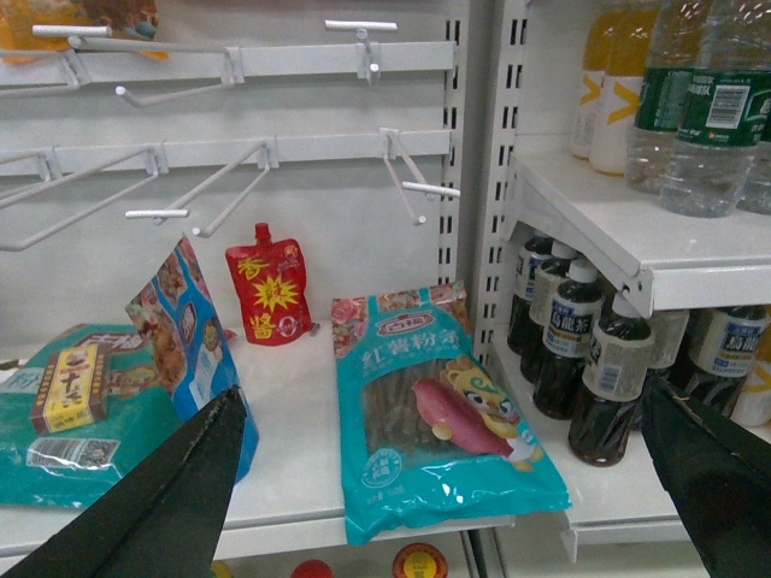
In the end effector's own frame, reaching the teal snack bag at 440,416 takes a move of four centimetres to the right, twenty-eight centimetres down and twenty-nine centimetres forward.
